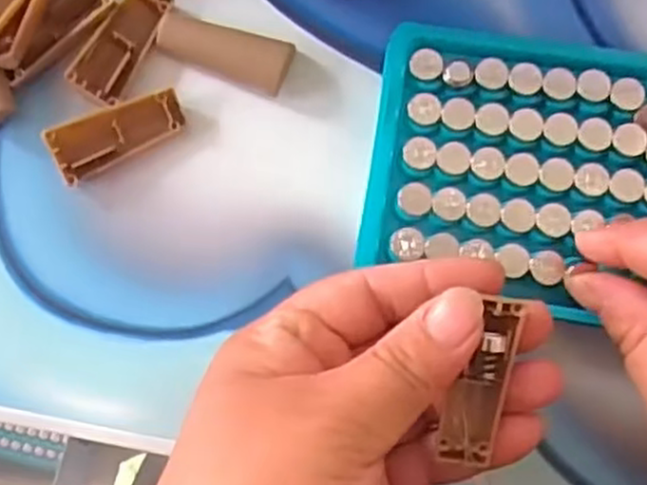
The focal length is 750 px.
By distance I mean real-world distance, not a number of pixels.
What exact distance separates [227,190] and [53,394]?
0.097m

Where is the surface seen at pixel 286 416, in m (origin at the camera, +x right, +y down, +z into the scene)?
(-0.010, 0.045, 0.192)

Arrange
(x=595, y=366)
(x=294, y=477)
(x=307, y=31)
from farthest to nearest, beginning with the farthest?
(x=307, y=31), (x=595, y=366), (x=294, y=477)

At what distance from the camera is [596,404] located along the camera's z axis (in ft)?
0.842

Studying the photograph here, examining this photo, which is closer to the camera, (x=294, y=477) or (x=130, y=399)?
(x=294, y=477)

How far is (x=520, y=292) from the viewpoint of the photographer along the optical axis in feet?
0.834

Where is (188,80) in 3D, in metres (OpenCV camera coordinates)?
(-0.051, -0.062, 0.283)

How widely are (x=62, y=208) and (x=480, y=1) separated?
0.577 feet

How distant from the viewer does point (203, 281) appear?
0.881ft

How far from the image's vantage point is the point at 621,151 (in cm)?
25.9

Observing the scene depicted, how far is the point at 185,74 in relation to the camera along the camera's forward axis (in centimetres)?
28.4

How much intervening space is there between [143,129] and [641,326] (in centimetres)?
17.9

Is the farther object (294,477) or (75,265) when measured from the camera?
(75,265)

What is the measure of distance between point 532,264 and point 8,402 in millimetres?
189

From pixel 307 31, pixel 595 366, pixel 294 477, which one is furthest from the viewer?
pixel 307 31

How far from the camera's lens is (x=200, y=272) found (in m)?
0.269

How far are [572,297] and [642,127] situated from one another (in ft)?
0.212

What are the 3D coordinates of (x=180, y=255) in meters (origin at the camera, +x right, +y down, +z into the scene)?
(-0.052, 0.005, 0.269)

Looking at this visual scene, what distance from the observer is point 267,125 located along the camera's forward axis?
279mm

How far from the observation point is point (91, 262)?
10.60 inches

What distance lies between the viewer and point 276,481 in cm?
18.1

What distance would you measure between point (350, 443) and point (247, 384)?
0.107 feet
